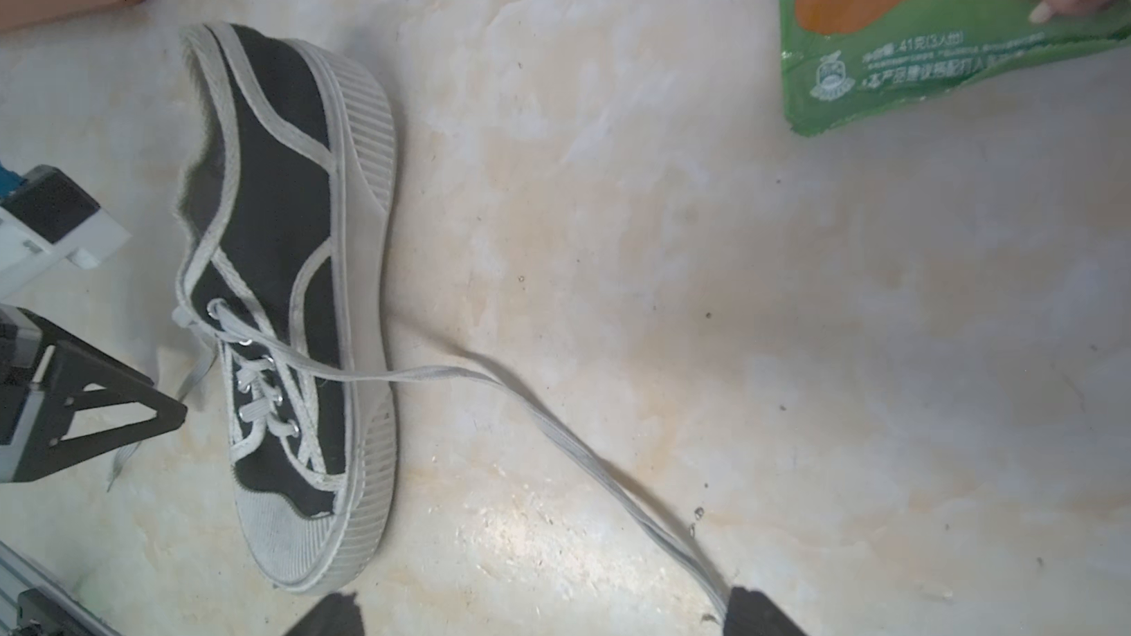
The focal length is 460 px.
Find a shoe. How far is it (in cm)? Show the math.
Pixel: (284, 206)
Edges: (285, 40), (287, 588)
Span in pixels = sqrt((287 - 285)**2 + (588 - 40)**2) = 548 px
Real span ~ 23.0 cm
Depth = focal length * real span / span in pixels = 460 * 23.0 / 548 = 19.3 cm
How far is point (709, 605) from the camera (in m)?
0.173
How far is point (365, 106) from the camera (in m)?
0.211
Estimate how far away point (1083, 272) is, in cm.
12.8
